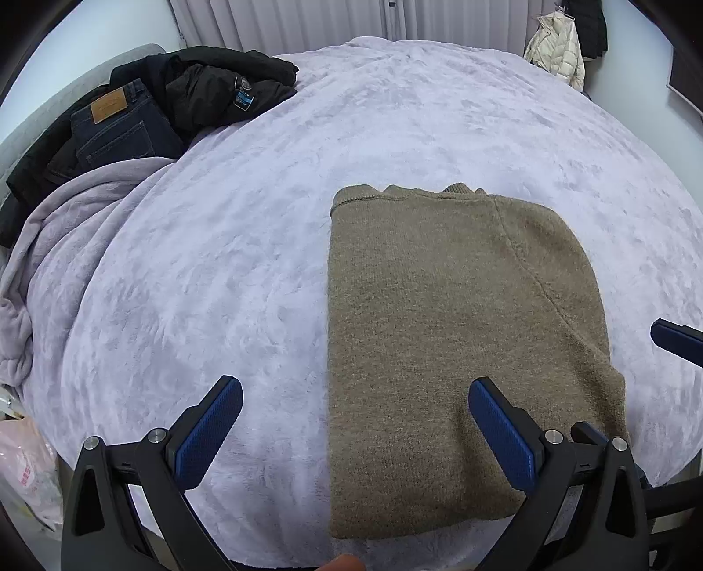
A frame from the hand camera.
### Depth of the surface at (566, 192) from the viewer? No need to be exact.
It's about 0.24 meters away.

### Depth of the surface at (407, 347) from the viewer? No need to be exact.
It's about 0.16 meters away.

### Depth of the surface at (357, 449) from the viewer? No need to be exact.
It's about 0.13 meters away.

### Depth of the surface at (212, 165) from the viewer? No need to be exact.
It's about 0.37 meters away.

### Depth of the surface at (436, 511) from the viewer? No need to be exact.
It's about 0.11 meters away.

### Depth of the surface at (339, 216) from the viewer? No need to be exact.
It's about 0.23 meters away.

